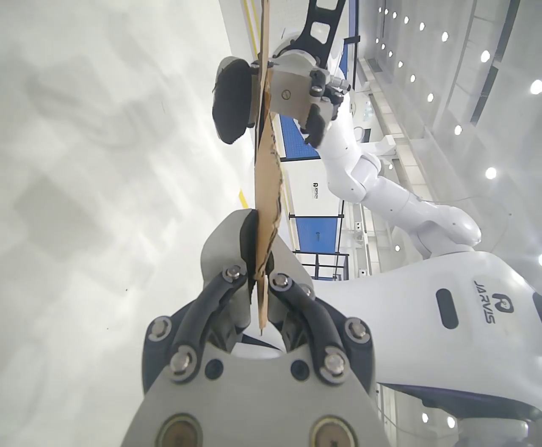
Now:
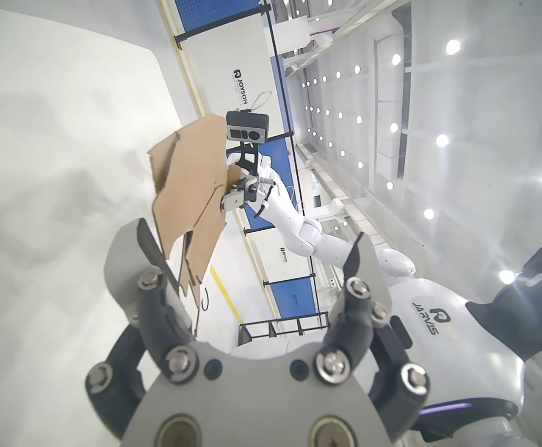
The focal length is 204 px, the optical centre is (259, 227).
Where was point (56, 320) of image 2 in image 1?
[45, 245]
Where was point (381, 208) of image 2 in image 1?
[439, 155]
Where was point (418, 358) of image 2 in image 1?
[461, 343]
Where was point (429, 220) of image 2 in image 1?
[489, 180]
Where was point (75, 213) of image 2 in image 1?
[61, 104]
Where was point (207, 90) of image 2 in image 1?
out of view
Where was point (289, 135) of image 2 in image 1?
[354, 42]
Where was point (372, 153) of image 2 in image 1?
[450, 85]
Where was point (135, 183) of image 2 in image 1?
[149, 72]
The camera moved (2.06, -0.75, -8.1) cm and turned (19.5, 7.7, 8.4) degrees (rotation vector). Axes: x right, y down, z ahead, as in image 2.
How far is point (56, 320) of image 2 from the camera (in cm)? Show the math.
Same point in image 1: (45, 245)
Lens distortion: too large to triangulate
Depth by eye ≈ 19.8 cm
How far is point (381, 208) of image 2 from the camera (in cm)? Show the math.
Same point in image 1: (439, 155)
Lens distortion: too large to triangulate
Depth by eye ≈ 536.6 cm
